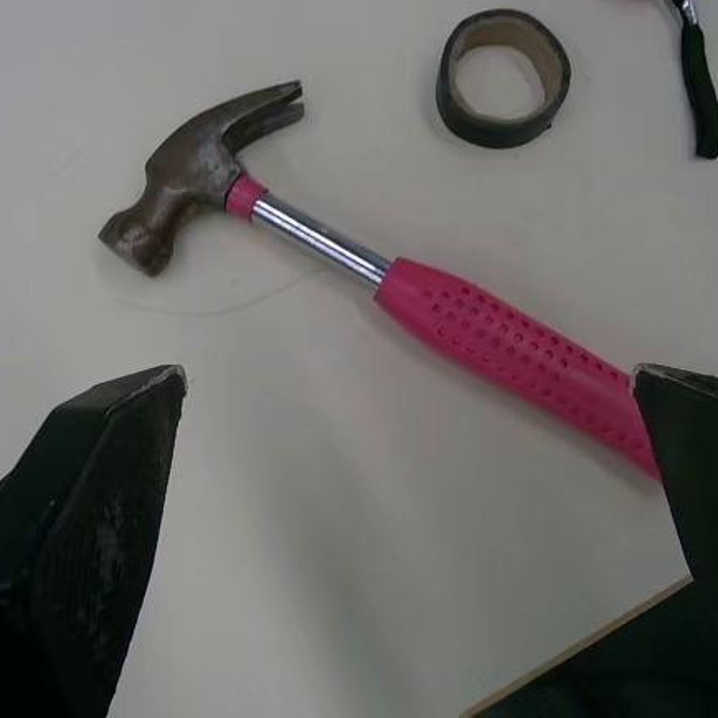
If I pad the canvas so the hammer seen at x=476, y=329 ends up centred, which side needs the extra padding, left or right?
Right

Suppose a robot must pull the black tape roll seen at x=491, y=28, not push it, so it ends up further off-centre in the image. Which side of the black tape roll seen at x=491, y=28 should the gripper hold, left or right?
Right

Pulling the hammer seen at x=476, y=329 toward the side edge of the photo it's farthest from: right or left?
Left

